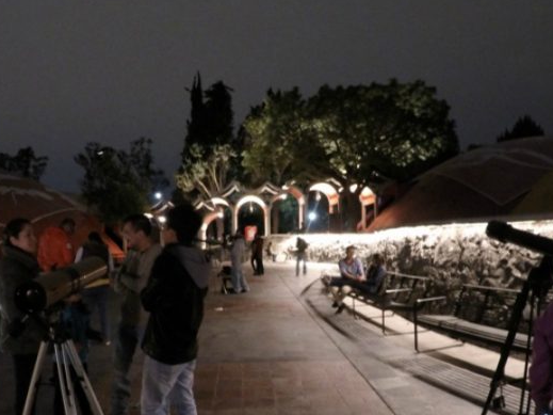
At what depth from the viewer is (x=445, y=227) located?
11.1 meters

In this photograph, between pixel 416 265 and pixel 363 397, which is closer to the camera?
pixel 363 397

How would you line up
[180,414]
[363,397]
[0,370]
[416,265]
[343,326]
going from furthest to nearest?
[416,265]
[343,326]
[0,370]
[363,397]
[180,414]

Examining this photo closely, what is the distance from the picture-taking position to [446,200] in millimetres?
23440

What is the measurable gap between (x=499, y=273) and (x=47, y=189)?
3112 cm

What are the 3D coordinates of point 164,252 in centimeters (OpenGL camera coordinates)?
(-80, -34, -360)

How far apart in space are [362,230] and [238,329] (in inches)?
782

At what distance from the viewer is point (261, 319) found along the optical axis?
33.6ft

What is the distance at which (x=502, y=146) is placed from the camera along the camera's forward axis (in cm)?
2656

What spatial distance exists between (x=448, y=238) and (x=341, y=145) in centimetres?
1736

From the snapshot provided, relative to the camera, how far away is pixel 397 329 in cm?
885

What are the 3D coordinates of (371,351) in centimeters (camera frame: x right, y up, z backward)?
(149, -225, -733)

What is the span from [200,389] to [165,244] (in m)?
2.74

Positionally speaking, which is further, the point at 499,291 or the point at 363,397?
the point at 499,291

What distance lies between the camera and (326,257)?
26.8 metres

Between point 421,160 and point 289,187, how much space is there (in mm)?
7833

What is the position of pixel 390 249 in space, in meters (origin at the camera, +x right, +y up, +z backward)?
(3.47, -1.27, -14.42)

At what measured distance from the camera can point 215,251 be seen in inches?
898

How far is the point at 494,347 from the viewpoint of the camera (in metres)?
7.11

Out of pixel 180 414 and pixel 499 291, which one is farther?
pixel 499 291

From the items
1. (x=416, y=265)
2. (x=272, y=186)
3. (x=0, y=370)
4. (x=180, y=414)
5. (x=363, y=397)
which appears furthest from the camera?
(x=272, y=186)

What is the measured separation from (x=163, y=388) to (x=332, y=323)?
6547mm

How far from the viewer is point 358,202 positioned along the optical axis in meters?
34.4
